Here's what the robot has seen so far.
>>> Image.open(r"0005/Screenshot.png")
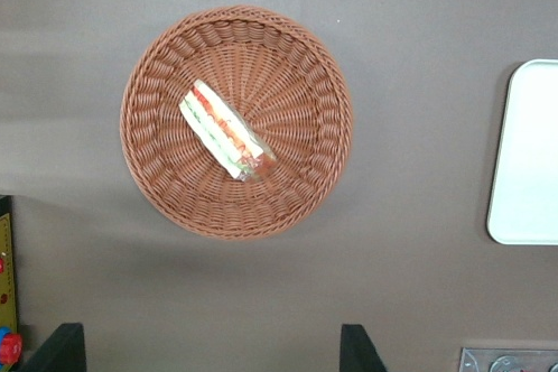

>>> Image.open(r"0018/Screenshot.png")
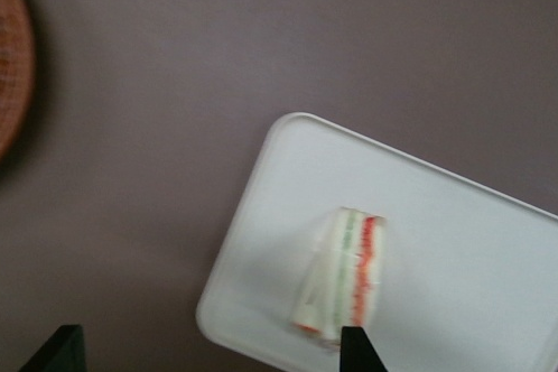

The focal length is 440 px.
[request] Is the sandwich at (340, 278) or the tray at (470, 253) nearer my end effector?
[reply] sandwich
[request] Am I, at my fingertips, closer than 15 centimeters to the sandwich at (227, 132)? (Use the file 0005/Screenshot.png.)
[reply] No
